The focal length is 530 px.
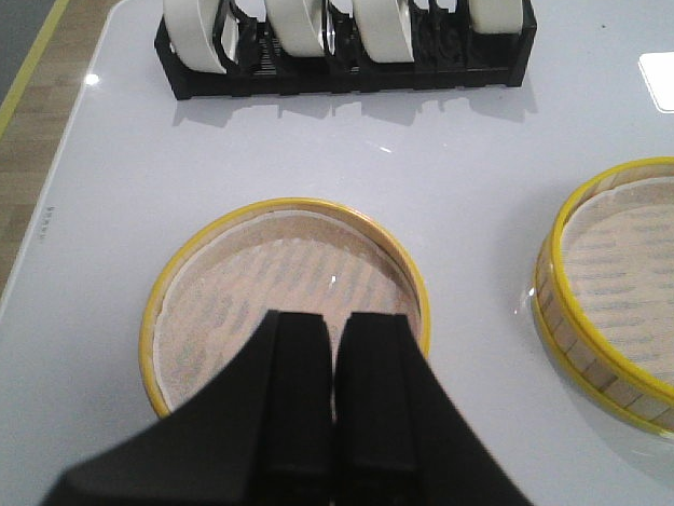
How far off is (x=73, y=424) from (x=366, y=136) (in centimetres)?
38.9

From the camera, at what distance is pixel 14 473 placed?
1.379ft

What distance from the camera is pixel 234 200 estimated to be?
54.7 cm

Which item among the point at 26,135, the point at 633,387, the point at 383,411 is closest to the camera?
the point at 383,411

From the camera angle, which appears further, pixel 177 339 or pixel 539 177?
pixel 539 177

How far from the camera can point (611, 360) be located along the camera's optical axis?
366 millimetres

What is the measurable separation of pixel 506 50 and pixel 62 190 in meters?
0.51

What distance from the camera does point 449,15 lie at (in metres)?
0.64

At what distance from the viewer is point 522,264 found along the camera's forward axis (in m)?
0.48

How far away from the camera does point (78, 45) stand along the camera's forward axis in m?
1.99

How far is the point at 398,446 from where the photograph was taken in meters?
0.08

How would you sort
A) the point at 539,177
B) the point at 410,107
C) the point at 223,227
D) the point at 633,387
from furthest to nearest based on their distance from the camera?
the point at 410,107 > the point at 539,177 > the point at 223,227 > the point at 633,387

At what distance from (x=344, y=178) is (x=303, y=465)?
49.0 centimetres

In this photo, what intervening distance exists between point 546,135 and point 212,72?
1.233 feet

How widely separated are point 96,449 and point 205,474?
423 mm

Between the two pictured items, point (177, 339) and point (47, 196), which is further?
point (47, 196)

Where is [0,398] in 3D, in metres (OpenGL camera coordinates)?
(-0.283, -0.122, -0.452)

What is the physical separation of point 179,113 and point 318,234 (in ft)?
0.87

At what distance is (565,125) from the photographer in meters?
0.56

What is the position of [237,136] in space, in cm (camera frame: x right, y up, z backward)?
(-11.2, 13.1, -59.1)

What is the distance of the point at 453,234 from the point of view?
50.5cm

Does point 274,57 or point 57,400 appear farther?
point 274,57

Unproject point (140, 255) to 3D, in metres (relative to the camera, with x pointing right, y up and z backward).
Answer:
(-0.192, -0.002, -0.519)
